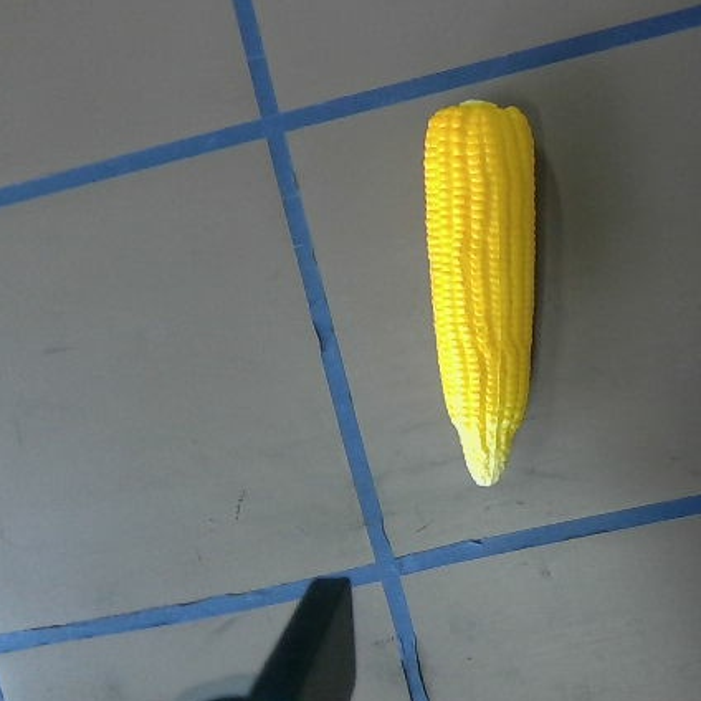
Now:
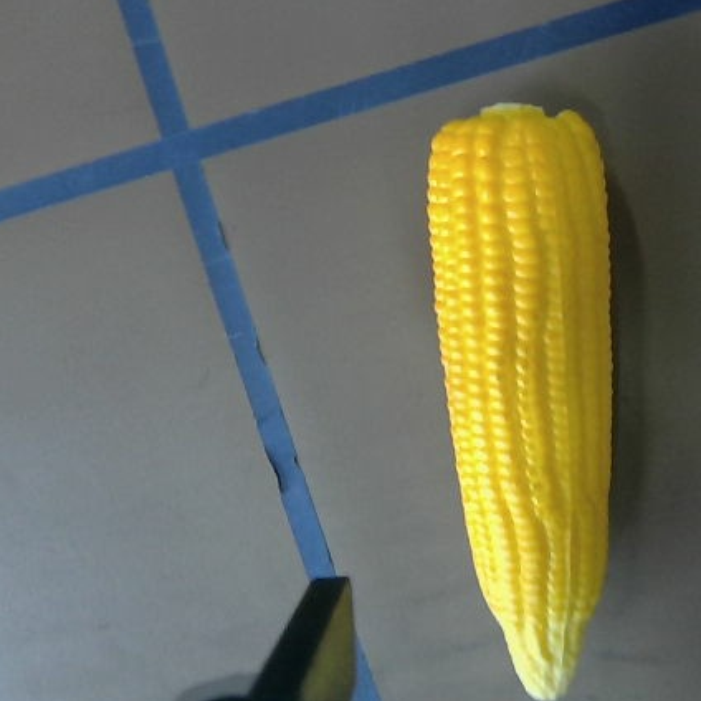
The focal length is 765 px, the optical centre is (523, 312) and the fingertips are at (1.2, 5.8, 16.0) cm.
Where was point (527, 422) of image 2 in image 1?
[476, 288]
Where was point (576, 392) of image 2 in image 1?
[506, 272]
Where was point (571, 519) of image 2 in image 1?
[501, 354]
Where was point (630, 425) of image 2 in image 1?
[551, 316]
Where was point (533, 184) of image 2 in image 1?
[484, 145]
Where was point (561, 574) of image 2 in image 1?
[494, 389]
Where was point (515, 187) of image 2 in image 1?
[473, 146]
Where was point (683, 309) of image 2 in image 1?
[586, 238]
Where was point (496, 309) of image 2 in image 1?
[459, 219]
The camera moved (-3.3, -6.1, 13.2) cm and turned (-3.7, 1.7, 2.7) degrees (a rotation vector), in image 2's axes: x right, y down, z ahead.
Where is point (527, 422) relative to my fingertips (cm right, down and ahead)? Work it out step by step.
In image 1: (476, 288)
Lens distortion: small
Corrected for the turn = (476, 288) rotated by (3.7, -1.7, -2.7) degrees = (451, 241)
Parallax in y = 241 − 422 = -181 px
Pixels from centre = 241 − 312 = -71 px
Depth = (focal length × move down − pixels from centre × move ahead) / parallax = (765 × (-6.1) − (-71) × 13.2) / (-181) = (-4666.5 − (-937.2)) / (-181) = -3729.3 / (-181) = 20.6 cm
Right of the camera = (x − centre x) × depth / focal length = (527 − 523) × 20.6 / 765 = 0.1 cm
Down from the camera = (y − centre y) × depth / focal length = (422 − 312) × 20.6 / 765 = 3.0 cm
From the fingertips = (right, down, depth) − fingertips = (0.1, 3.0, 20.6) − (1.2, 5.8, 16.0) = (-1.1, -2.8, 4.6) cm
Would the fingertips close on that exact spot? no
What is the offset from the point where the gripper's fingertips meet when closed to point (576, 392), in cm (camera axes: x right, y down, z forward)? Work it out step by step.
In image 1: (506, 272)
Lens distortion: small
Corrected for the turn = (506, 272) rotated by (3.7, -1.7, -2.7) degrees = (480, 224)
Parallax in y = 224 − 392 = -168 px
Pixels from centre = 224 − 312 = -88 px
Depth = (focal length × move down − pixels from centre × move ahead) / parallax = (765 × (-6.1) − (-88) × 13.2) / (-168) = (-4666.5 − (-1161.6)) / (-168) = -3504.9 / (-168) = 20.9 cm
Right of the camera = (x − centre x) × depth / focal length = (576 − 523) × 20.9 / 765 = 1.4 cm
Down from the camera = (y − centre y) × depth / focal length = (392 − 312) × 20.9 / 765 = 2.2 cm
From the fingertips = (right, down, depth) − fingertips = (1.4, 2.2, 20.9) − (1.2, 5.8, 16.0) = (0.2, -3.6, 4.9) cm
Would the fingertips close on that exact spot? no
